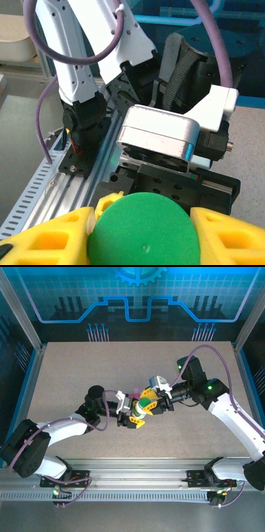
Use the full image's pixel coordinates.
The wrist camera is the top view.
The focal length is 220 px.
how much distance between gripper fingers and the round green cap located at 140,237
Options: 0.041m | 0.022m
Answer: 0.022m
